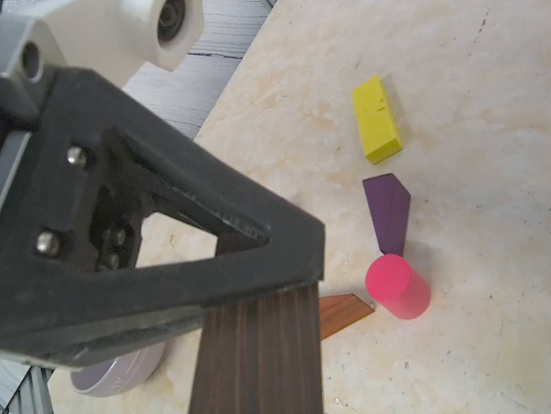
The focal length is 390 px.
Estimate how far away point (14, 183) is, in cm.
7.8
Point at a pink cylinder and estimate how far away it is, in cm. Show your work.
Pixel: (398, 288)
Edges: (380, 305), (414, 271)
Size in pixels = √((414 − 380)² + (305 − 271)²) = 48 px
True size ≈ 2.8 cm
Depth = focal length × true size / size in pixels = 390 × 2.8 / 48 = 22.8 cm
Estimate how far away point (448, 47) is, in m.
0.343
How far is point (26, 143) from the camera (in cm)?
8.2
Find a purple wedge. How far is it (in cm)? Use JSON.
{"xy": [386, 211], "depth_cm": 27.1}
